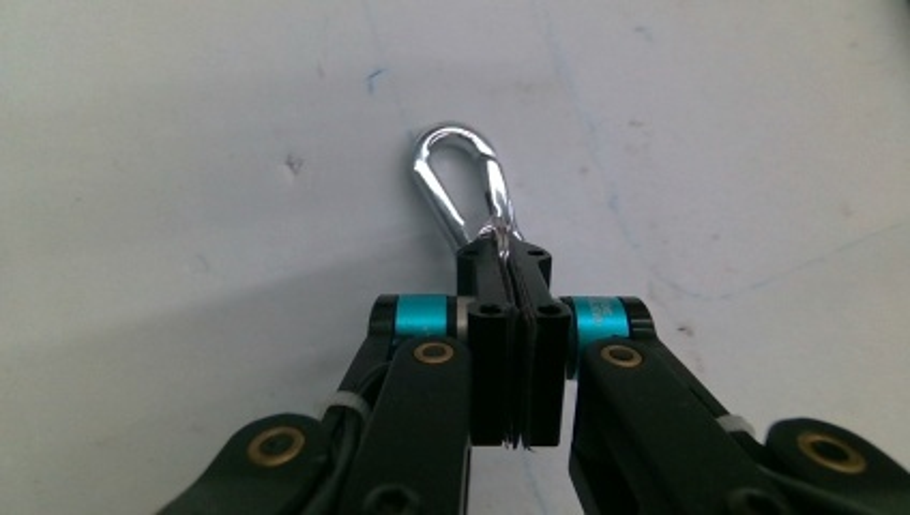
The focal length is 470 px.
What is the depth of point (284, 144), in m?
0.12
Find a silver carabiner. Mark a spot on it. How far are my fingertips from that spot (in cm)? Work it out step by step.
Where the fingertips would meet: at (495, 288), depth ≈ 11.4 cm
Silver carabiner: at (453, 134), depth ≈ 13.4 cm
Forward = object depth - fingertip depth = 13.4 - 11.4 = 2.0 cm
Right of the fingertips ≈ -1.0 cm
Down from the fingertips ≈ -4.3 cm
Total distance = sqrt(forward^2 + right^2 + down^2) = sqrt(2.0^2 + (-1.0)^2 + (-4.3)^2) = 4.8 cm
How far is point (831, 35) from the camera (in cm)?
18.3
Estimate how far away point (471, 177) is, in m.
0.13
